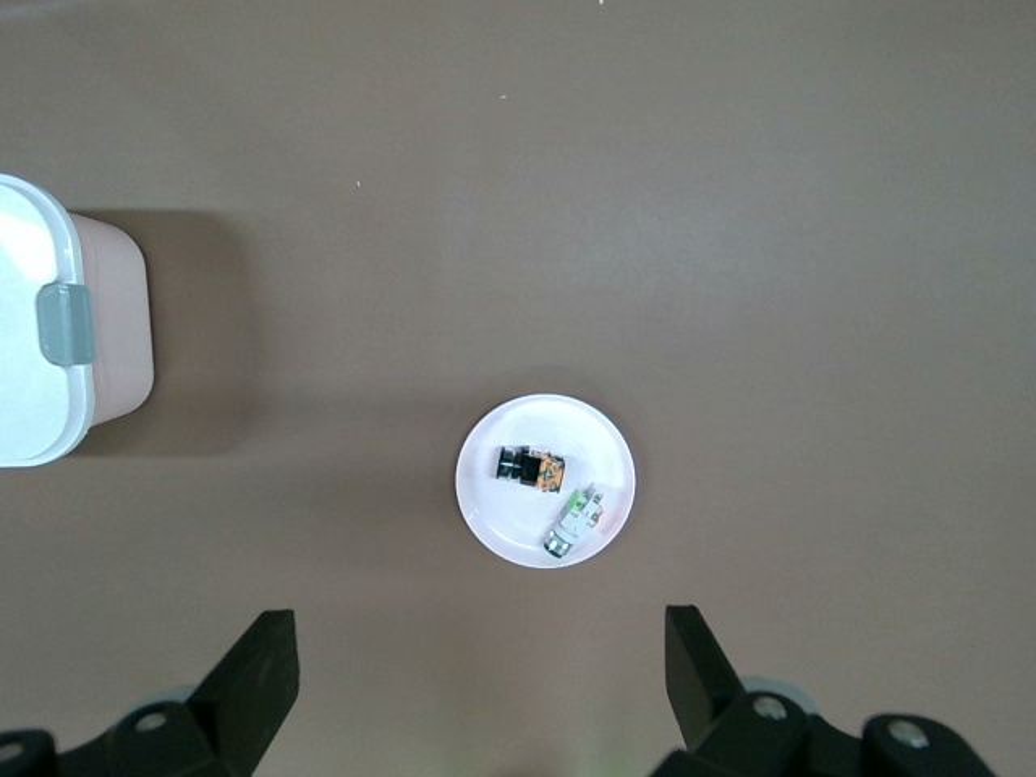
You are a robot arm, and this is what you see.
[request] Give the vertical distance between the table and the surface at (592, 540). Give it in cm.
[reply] 1.7 centimeters.
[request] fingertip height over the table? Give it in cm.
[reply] 49.0 centimeters.
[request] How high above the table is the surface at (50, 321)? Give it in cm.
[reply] 15.9 centimeters.
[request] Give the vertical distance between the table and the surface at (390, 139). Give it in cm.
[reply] 0.0 centimeters.
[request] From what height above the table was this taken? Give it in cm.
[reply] 64.3 centimeters.
